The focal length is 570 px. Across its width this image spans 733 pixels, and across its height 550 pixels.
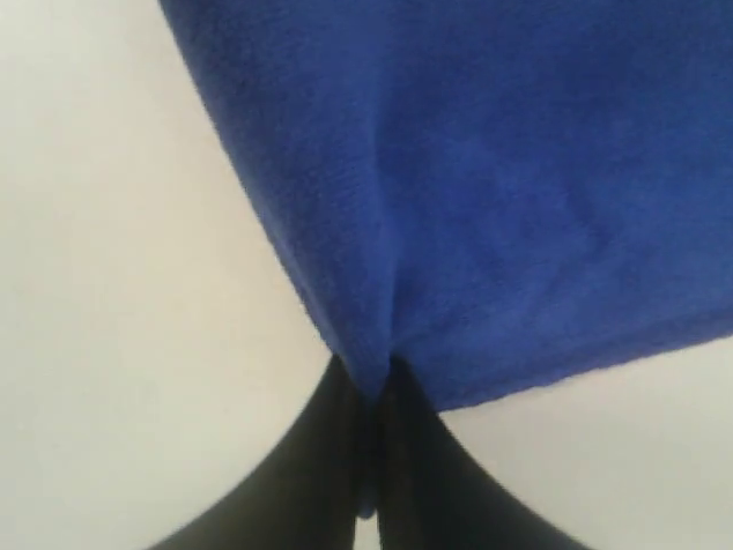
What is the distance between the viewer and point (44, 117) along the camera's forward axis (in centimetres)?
14.3

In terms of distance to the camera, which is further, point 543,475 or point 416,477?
point 543,475

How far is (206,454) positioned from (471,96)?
0.387ft

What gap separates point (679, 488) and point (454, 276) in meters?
0.09

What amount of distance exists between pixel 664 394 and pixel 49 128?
17.1 cm

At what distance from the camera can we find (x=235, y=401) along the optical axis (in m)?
0.16

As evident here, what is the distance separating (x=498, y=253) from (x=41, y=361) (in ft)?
0.41

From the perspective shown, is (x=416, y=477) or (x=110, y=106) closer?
(x=416, y=477)

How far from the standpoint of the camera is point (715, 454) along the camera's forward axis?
15.2 centimetres

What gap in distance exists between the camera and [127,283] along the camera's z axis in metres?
0.15

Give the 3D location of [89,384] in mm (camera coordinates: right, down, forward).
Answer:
(-76, 30, 159)

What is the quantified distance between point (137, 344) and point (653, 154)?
13.9 centimetres

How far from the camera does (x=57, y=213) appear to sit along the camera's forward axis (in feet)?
0.49

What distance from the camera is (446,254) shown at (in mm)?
134

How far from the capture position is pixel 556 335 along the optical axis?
142 millimetres

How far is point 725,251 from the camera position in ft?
0.45

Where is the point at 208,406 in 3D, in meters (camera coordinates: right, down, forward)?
(-0.043, 0.036, 0.158)

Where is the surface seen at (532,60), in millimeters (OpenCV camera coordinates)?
(37, -48, 127)

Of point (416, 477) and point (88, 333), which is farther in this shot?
point (88, 333)

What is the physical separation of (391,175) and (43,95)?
0.09 meters

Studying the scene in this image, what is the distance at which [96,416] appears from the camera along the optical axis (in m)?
0.16
